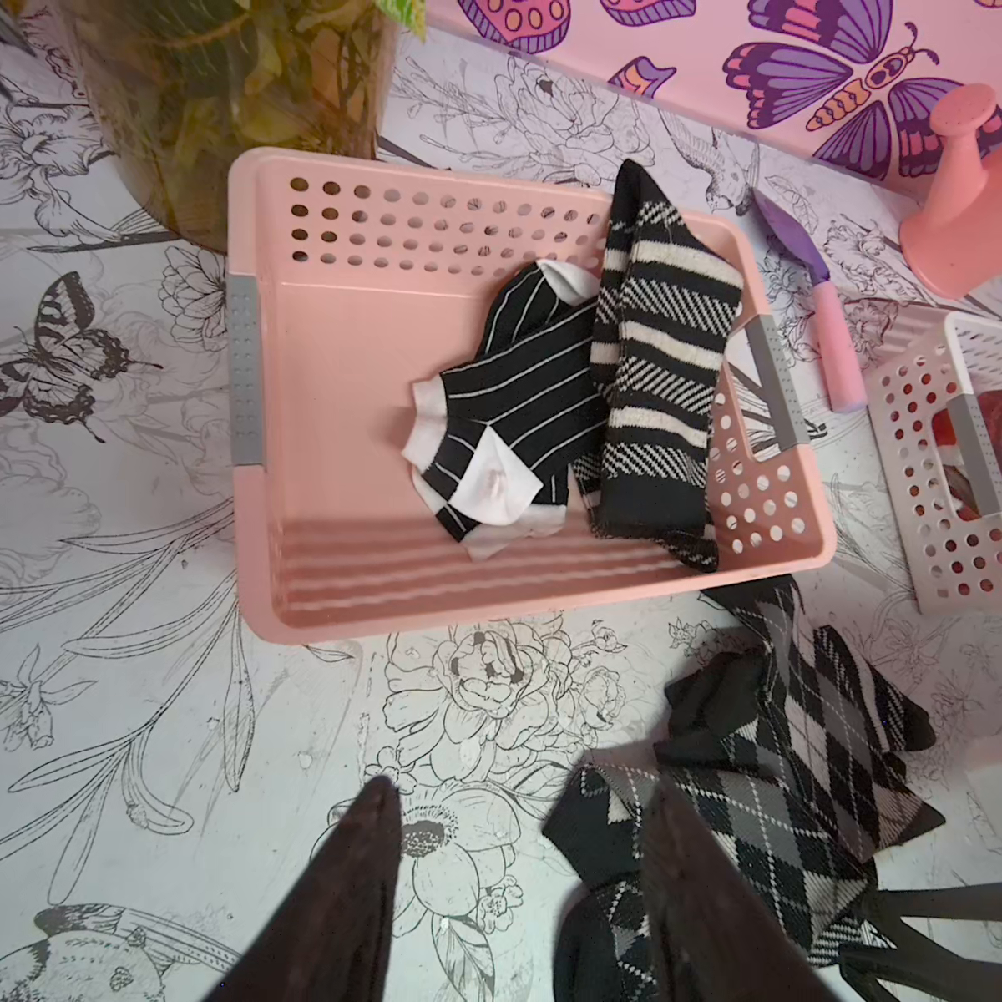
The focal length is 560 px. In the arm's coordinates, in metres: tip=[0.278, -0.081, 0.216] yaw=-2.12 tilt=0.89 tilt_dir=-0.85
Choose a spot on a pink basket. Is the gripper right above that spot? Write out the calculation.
Pink basket: at (377, 255)
Going straight down, the gripper lands at: (379, 753)
Gap right in the picture ≈ -0.028 m
Gap up in the picture ≈ 0.247 m
Picture right, in the arm's axes = (cos(yaw), sin(yaw)) = (cos(-2.12), sin(-2.12)) = (-0.522, -0.853)
Picture up, in the arm's axes = (-sin(yaw), cos(yaw)) = (0.853, -0.522)
Move = gap right × picture right + gap up × picture up = -0.028 × (-0.522, -0.853) + 0.247 × (0.853, -0.522) = (0.225, -0.105) m
Target = tip + move = (0.278, -0.081) + (0.225, -0.105) = (0.503, -0.186) m
Length of the move = √(0.225² + (-0.105)²) = 0.248 m
Lined up (within 0.02 m)? 0.248 ≥ 0.02, so no
